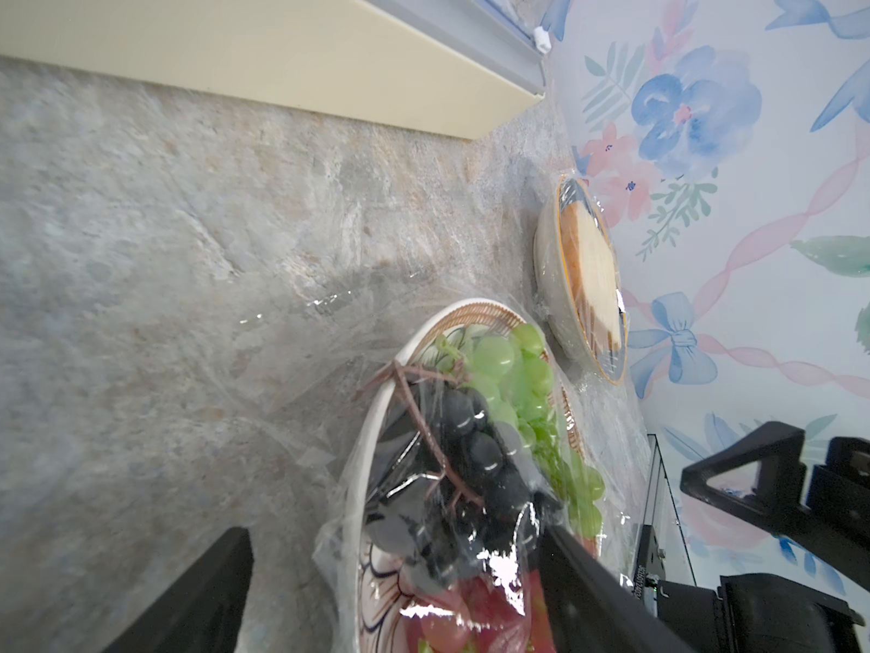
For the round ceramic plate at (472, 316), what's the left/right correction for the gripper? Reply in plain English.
It comes to 0.033 m to the right.
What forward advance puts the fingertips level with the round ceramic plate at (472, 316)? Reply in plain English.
0.087 m or so.
